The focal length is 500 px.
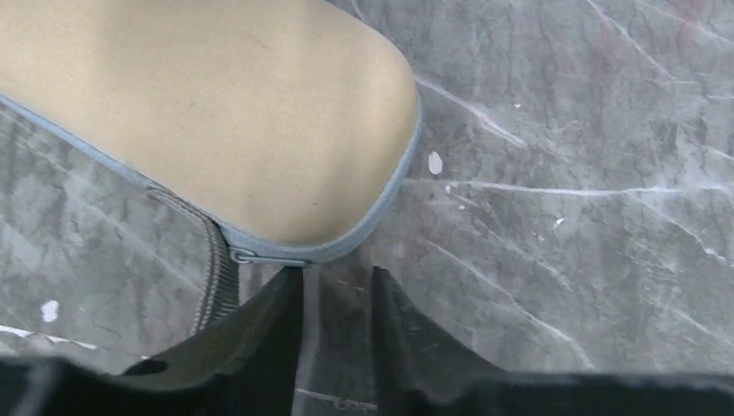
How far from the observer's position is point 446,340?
90mm

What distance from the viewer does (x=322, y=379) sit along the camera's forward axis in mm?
157

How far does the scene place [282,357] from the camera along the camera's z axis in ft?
0.346

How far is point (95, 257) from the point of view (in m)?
0.171

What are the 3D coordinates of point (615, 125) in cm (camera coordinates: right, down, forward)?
(8.9, -3.0, 18.0)

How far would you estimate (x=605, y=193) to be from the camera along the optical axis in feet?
0.567

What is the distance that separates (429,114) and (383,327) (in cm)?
10.5

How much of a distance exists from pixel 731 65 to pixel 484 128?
0.095 m

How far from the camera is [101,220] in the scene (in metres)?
0.175

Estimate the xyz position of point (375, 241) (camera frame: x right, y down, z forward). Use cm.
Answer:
(0.3, 1.1, 17.0)

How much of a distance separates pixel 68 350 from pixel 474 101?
166mm

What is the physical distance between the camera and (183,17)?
13.2 cm

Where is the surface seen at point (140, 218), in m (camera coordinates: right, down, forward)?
(-0.081, 0.004, 0.175)

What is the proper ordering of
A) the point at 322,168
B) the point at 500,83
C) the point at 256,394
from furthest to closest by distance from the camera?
1. the point at 500,83
2. the point at 322,168
3. the point at 256,394

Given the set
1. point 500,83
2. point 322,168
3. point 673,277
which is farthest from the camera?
point 500,83

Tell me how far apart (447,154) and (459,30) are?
0.052m

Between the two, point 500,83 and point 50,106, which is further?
point 500,83

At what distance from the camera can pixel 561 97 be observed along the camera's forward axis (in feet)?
0.604

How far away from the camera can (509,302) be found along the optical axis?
163 millimetres

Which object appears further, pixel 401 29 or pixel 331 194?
pixel 401 29

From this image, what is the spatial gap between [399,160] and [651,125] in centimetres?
10.5

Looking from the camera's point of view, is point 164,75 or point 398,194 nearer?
point 164,75

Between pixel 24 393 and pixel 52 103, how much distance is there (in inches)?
4.97
